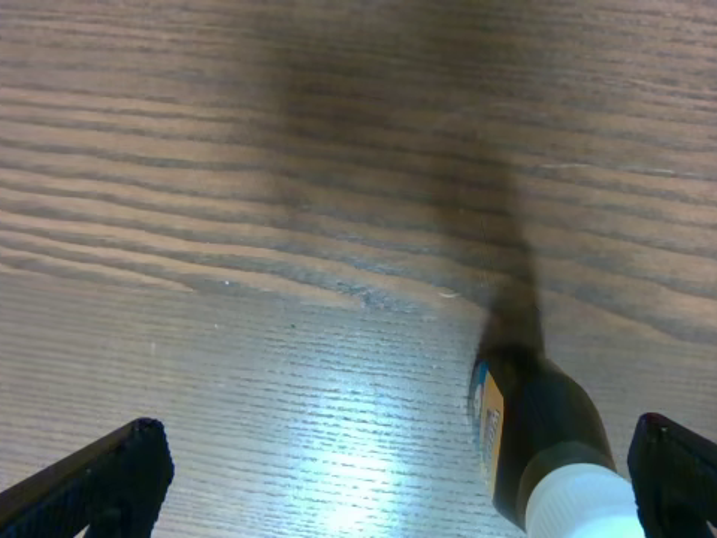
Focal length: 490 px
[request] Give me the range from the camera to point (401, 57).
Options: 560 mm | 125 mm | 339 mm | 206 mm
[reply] 206 mm
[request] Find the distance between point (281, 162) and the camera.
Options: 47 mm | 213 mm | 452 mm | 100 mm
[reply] 213 mm
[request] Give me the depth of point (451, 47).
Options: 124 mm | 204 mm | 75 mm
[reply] 204 mm
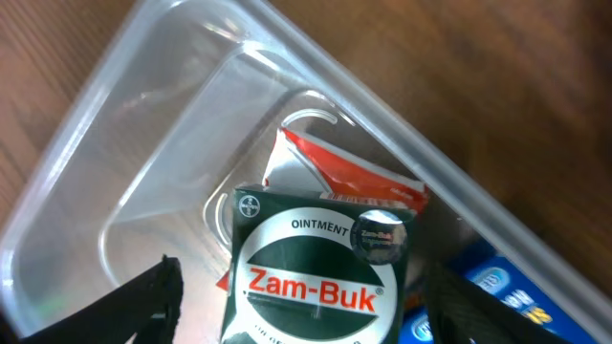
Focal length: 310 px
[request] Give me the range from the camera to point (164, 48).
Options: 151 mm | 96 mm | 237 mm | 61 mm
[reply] 96 mm
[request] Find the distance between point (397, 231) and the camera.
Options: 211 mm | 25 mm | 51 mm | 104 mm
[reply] 104 mm
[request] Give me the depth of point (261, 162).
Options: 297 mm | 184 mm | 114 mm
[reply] 184 mm
